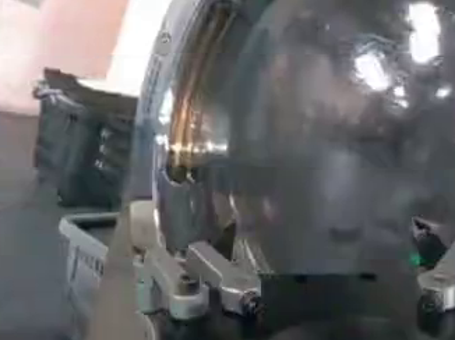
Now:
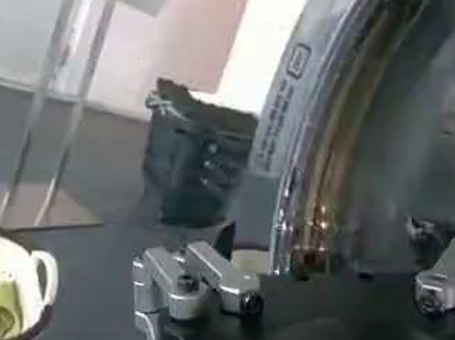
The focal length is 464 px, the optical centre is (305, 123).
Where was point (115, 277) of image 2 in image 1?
[22, 252]
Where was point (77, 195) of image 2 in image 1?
out of view
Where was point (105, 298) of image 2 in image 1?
[13, 269]
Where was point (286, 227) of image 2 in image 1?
[165, 146]
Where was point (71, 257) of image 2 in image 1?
out of view
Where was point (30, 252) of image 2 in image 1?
out of view
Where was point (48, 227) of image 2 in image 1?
out of view
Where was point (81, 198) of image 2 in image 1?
out of view
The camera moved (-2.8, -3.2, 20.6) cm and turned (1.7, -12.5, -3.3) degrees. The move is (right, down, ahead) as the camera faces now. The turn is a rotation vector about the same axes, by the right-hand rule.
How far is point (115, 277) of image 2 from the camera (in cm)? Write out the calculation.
Match in image 1: (22, 252)
Lens distortion: small
Corrected for the turn = (22, 252) rotated by (-1.7, 12.5, 3.3) degrees = (138, 241)
Disparity in y = 241 - 277 = -36 px
Pixels from centre = 241 - 123 = 118 px
Depth = (focal length * move down - pixels from centre * move ahead) / disparity = (464 * (-3.2) - 118 * 20.6) / (-36) = (-1484.8 - 2430.8) / (-36) = -3915.6 / (-36) = 108.8 cm
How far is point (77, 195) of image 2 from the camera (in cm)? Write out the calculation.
Match in image 1: out of view, so can't triangulate
Depth by eye ≈ 149.4 cm
